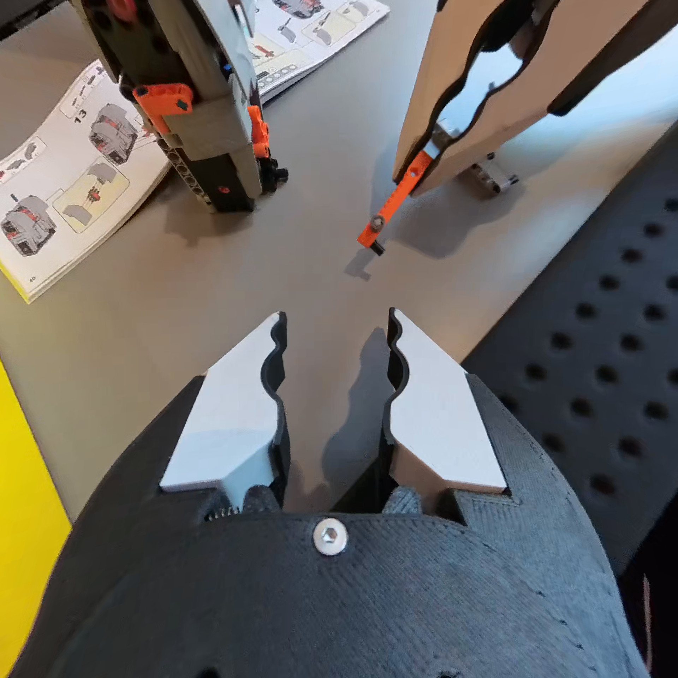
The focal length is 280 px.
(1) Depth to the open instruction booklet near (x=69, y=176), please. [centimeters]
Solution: 21.3 cm from the camera.
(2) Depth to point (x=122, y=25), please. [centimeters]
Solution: 10.4 cm from the camera.
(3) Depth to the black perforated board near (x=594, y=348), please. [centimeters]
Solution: 13.9 cm from the camera.
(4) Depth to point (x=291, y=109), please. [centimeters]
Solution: 22.2 cm from the camera.
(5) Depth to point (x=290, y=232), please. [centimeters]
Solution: 19.2 cm from the camera.
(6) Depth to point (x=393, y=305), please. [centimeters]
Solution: 17.3 cm from the camera.
